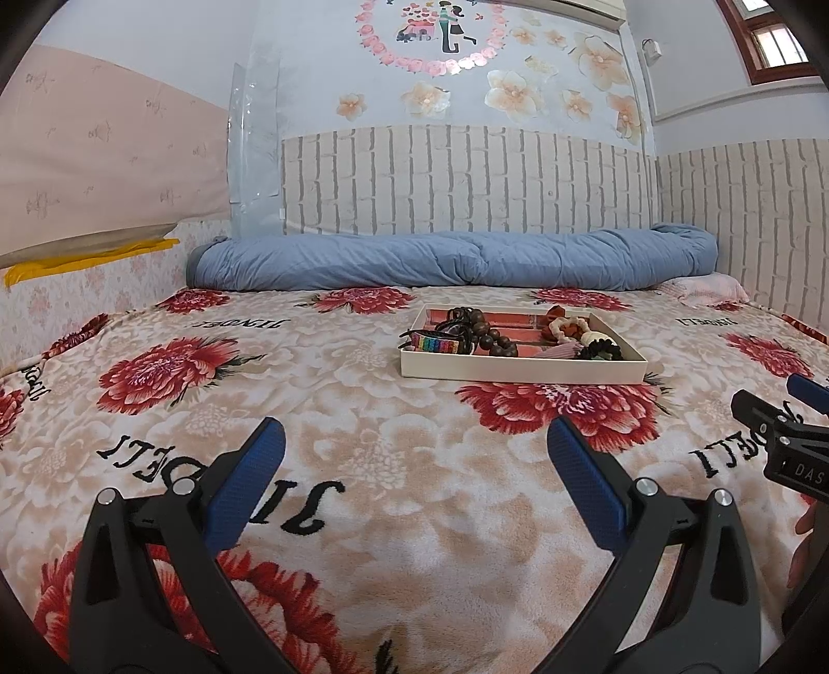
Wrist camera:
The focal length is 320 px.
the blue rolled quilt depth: 87.4 centimetres
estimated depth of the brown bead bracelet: 42.0 centimetres
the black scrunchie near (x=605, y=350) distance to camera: 37.6 centimetres
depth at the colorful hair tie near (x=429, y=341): 38.8 centimetres
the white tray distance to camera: 34.4 centimetres
